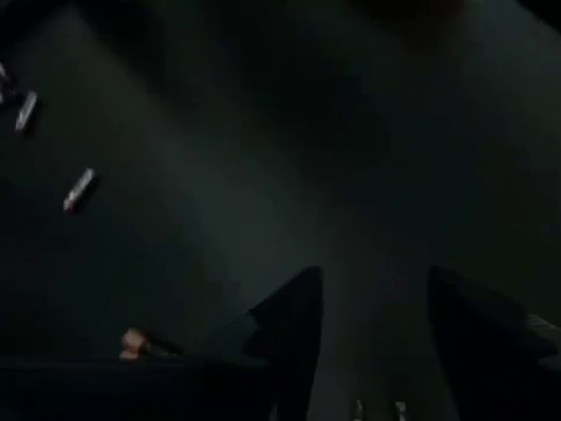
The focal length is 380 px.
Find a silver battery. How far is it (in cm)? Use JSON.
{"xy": [78, 191], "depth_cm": 36.5}
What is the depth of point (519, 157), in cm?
32.7
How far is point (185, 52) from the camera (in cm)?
40.7
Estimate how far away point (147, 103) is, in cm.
39.2
